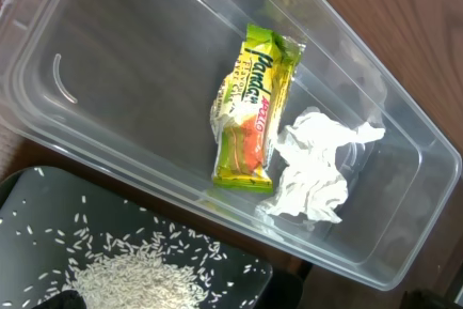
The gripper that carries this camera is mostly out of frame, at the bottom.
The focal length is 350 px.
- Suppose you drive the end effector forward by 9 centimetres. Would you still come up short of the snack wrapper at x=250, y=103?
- Yes.
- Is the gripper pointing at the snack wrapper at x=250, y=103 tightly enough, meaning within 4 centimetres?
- Yes.
